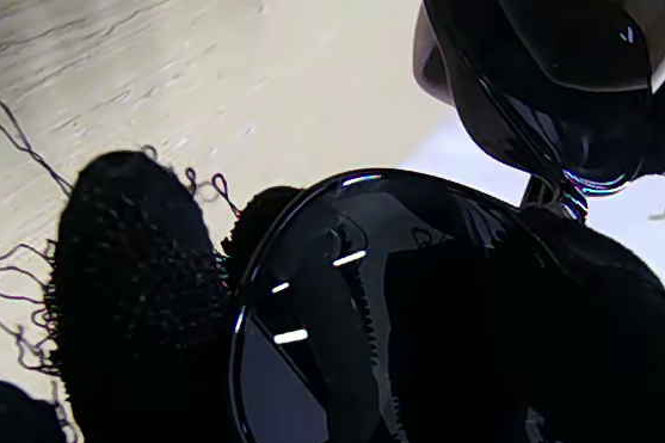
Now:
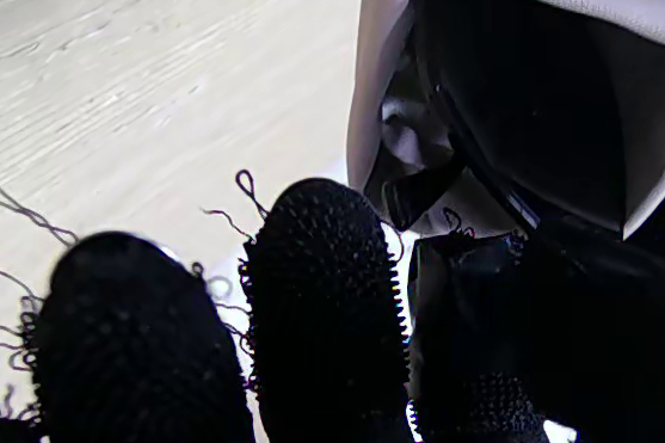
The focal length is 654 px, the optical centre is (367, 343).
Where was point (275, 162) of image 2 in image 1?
hidden
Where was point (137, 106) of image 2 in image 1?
[204, 147]
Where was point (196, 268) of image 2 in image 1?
hidden
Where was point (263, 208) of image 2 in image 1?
hidden
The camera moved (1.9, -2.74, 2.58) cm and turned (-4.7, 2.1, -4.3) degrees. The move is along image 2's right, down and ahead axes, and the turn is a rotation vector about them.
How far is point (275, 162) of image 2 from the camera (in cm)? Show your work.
Same point in image 1: hidden, so can't triangulate
Estimated depth ~ 50.3 cm
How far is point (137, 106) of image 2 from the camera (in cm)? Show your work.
Same point in image 1: (204, 147)
Lens distortion: small
Without the rotation = (204, 147) rotated by (4.7, -2.1, 4.3) degrees = (191, 72)
Disparity in x = 191 - 137 = 54 px
Pixels from centre = 191 - 367 = -176 px
Depth = (focal length * move right - pixels from centre * move ahead) / disparity = (654 * 1.9 - (-176) * 2.58) / 54 = (1242.6 - (-454.08)) / 54 = 1696.68 / 54 = 31.4 cm
